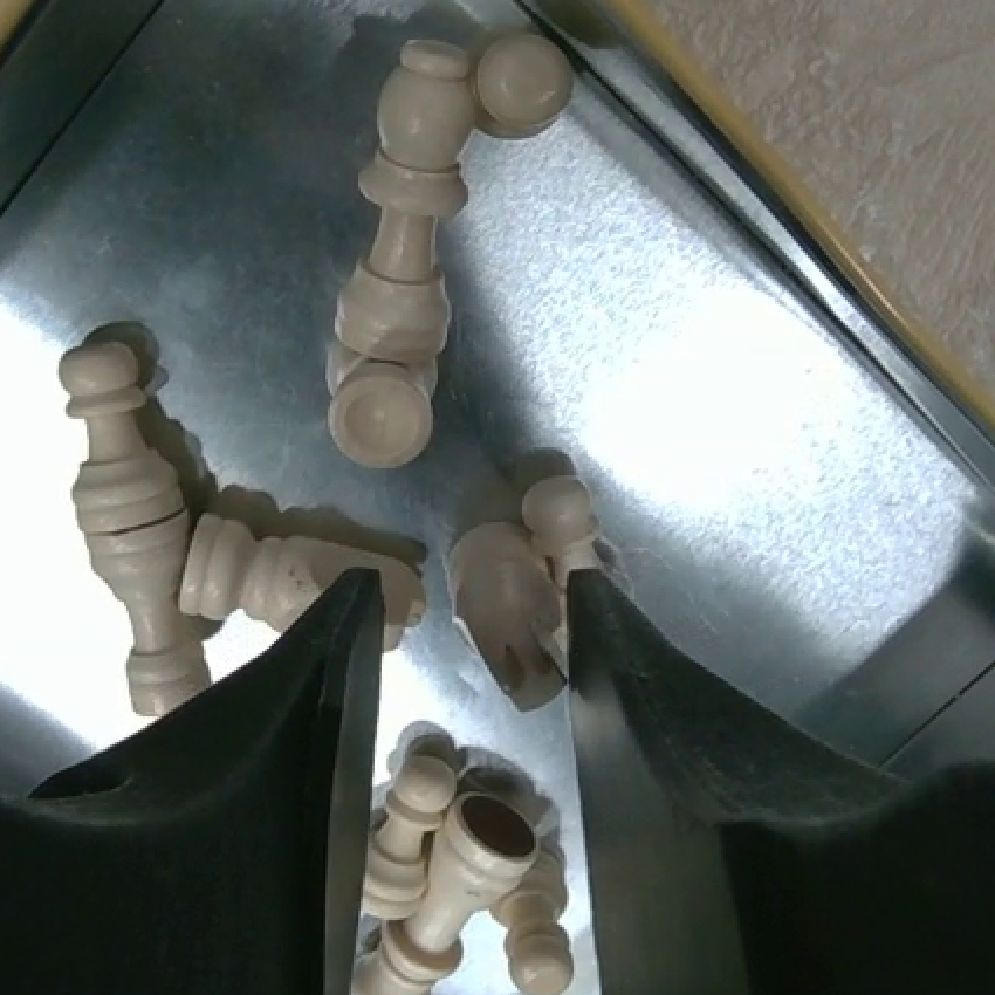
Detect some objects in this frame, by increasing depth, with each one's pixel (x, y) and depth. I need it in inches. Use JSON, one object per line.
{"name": "beige chess piece", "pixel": [523, 83], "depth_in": 5.0}
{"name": "beige chess piece", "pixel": [394, 314], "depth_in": 5.7}
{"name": "beige chess piece", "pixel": [127, 499], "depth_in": 6.0}
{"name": "beige chess piece", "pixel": [225, 570], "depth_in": 6.1}
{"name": "beige chess piece", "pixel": [506, 602], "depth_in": 6.4}
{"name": "beige chess piece", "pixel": [558, 513], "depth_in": 6.4}

